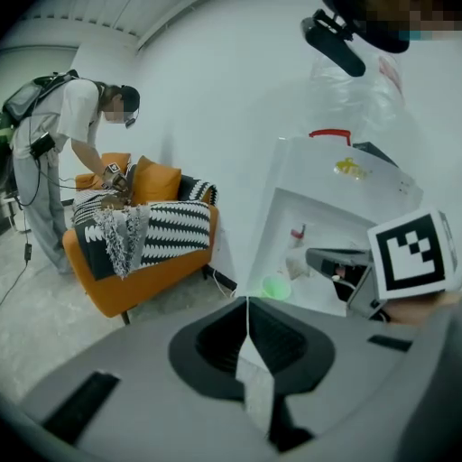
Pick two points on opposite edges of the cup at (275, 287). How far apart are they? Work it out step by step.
Real span ≈ 7.1 cm
Opposite edges: (262, 287), (291, 287)
Span in pixels = 291 - 262 = 29 px
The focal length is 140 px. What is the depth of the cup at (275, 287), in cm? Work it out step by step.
Distance from the camera = focal length · real span / span in pixels = 140 · 7.1 / 29 = 34.3 cm
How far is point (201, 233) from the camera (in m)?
0.61
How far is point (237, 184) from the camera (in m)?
0.66
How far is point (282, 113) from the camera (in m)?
0.47
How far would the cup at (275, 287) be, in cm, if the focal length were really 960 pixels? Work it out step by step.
Distance from the camera = focal length · real span / span in pixels = 960 · 7.1 / 29 = 235.0 cm
